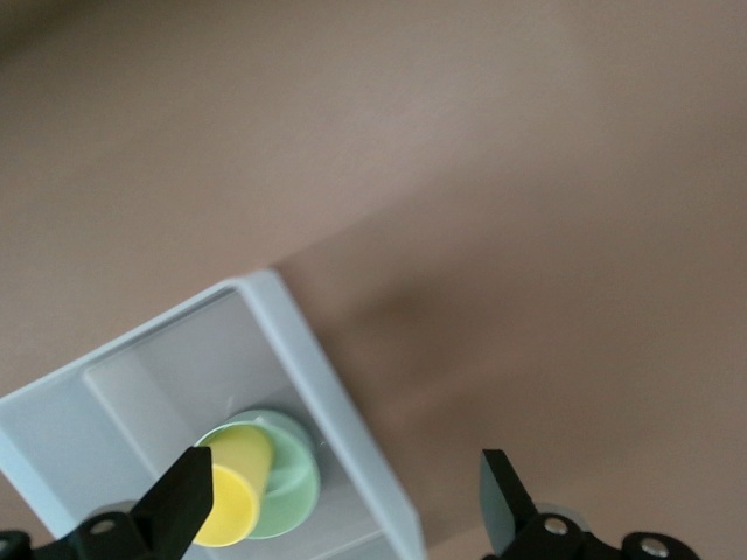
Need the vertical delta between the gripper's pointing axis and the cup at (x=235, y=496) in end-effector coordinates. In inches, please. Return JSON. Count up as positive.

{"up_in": -4.3}

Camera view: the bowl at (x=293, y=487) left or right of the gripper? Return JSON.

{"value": "left"}

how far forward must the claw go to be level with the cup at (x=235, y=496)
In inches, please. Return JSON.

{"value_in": 6.3}

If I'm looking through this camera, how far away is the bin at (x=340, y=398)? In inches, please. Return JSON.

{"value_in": 16.2}

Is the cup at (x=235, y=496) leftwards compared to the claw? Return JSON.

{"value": true}

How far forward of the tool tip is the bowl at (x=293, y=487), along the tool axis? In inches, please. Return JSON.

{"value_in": 9.0}

